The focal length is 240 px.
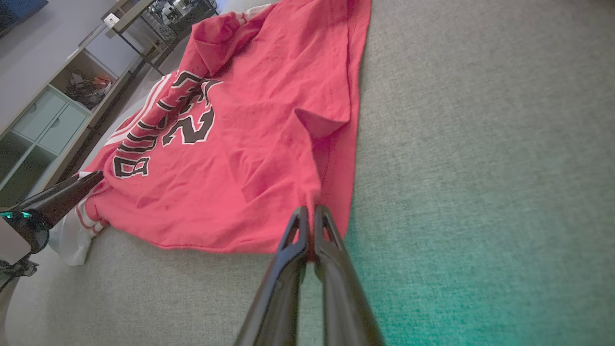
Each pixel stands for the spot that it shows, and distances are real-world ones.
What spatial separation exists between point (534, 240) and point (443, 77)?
8.8 centimetres

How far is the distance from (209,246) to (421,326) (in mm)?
114

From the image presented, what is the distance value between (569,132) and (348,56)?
0.404 ft

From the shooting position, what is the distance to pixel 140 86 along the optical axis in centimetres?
214.3

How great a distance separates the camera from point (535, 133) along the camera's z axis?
3.75 inches

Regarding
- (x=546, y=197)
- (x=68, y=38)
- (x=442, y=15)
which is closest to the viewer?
(x=546, y=197)

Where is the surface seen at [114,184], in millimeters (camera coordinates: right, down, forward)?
(-205, 13, 246)

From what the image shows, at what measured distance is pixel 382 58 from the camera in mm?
155

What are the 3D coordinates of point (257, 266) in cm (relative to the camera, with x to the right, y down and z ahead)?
(-2.8, 5.2, 13.2)

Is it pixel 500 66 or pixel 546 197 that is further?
pixel 500 66

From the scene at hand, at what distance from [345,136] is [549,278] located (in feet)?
0.328

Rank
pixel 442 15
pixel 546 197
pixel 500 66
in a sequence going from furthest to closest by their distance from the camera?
pixel 442 15 > pixel 500 66 > pixel 546 197

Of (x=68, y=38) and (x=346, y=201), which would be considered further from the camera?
(x=68, y=38)

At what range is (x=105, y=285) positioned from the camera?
0.194 m

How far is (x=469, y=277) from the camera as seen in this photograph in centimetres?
8.8

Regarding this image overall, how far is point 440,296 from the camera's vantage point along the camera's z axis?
3.56 inches

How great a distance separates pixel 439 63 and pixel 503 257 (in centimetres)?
10.4

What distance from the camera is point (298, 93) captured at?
166 mm

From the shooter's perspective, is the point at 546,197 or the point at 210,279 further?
the point at 210,279

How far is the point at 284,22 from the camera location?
0.225m

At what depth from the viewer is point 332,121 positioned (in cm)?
12.8

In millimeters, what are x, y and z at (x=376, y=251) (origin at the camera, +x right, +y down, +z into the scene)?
(30, 35, 107)

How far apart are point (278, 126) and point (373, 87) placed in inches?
2.56
